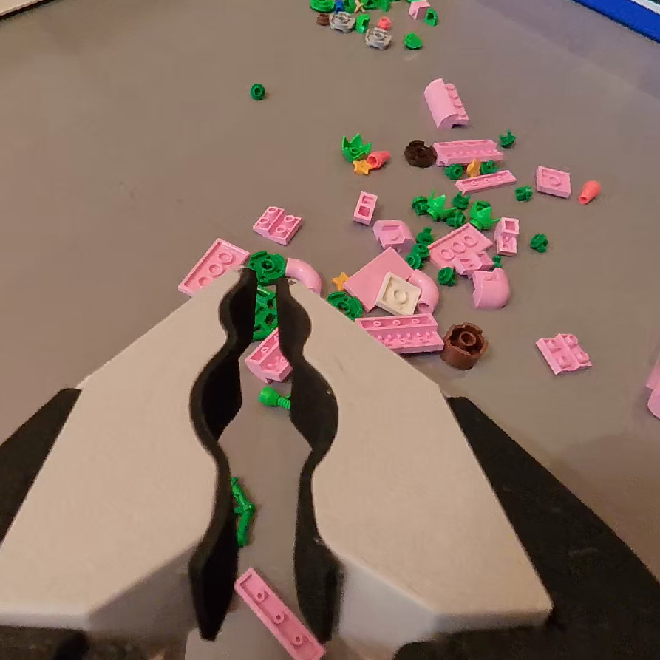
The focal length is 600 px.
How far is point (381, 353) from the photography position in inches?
4.22

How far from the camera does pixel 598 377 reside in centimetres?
25.3

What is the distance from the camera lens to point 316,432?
107 millimetres

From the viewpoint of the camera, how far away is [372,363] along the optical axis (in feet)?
0.341

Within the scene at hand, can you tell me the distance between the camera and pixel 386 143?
319 mm

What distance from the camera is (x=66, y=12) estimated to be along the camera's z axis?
1.105ft

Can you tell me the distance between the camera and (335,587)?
0.072 m

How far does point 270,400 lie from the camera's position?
21.0 cm

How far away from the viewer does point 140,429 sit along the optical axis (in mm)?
86
